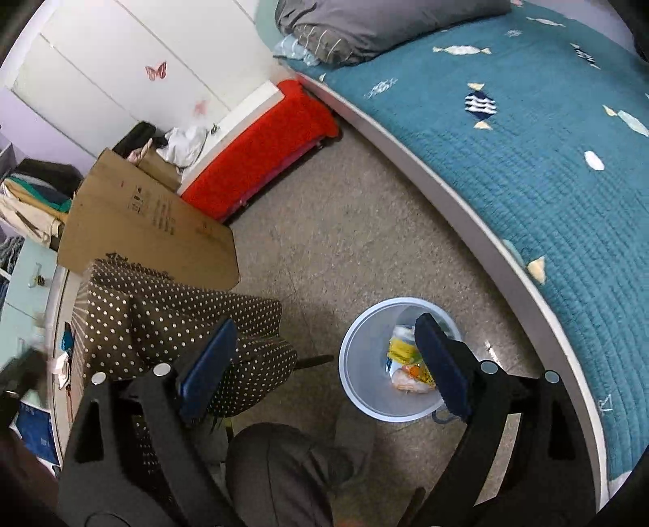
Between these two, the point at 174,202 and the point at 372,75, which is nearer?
the point at 372,75

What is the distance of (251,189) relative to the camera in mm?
1200

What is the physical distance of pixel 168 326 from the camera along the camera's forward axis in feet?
0.748

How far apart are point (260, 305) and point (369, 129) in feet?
1.624

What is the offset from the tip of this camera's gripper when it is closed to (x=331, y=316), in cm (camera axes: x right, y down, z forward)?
(1.7, 18.7, 69.6)

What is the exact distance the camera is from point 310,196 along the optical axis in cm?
111.0

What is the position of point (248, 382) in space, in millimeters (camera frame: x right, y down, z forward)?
(-113, 192, 316)

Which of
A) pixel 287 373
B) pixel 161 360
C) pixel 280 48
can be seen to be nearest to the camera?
pixel 161 360

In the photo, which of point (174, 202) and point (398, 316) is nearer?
point (398, 316)

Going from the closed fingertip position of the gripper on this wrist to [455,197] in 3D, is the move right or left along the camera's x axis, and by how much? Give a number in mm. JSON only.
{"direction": "right", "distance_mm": 204}

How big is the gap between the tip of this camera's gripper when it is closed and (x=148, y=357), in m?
0.208

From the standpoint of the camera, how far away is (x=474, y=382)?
65mm

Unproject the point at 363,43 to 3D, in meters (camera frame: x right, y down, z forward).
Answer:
(0.111, -0.607, 0.540)

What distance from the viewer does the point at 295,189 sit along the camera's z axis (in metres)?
1.178

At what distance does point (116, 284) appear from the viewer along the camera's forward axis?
234 mm

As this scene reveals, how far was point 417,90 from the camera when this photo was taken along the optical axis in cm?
45.5

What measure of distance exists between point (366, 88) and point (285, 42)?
0.721 m

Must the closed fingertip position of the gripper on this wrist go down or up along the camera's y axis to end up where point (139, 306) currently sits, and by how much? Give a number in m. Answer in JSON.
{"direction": "down", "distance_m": 0.024}

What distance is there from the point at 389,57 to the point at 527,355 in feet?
3.070

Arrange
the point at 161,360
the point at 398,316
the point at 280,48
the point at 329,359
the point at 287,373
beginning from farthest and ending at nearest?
the point at 280,48, the point at 329,359, the point at 398,316, the point at 287,373, the point at 161,360

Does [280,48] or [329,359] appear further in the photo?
[280,48]

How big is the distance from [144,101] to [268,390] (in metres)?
1.448

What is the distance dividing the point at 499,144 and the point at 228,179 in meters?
1.101

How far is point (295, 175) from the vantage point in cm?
122.8

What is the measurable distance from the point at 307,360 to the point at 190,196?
0.939 metres

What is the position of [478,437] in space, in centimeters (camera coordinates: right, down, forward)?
(4.0, 4.9, 4.2)

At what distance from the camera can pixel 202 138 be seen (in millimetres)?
1096
